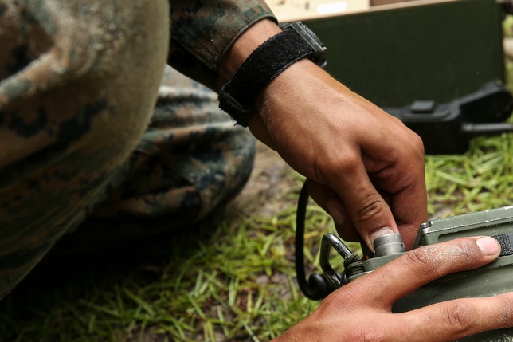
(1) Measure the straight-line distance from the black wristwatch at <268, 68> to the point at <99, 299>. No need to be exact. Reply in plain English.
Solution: Around 25 cm, point to point.
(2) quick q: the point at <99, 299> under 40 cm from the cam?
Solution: no
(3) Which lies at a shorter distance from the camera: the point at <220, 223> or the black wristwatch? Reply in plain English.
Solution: I'd say the black wristwatch.
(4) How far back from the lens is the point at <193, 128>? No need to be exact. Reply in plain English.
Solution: The camera is 68 cm from the point at <193, 128>.
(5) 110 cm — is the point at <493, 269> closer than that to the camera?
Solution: yes
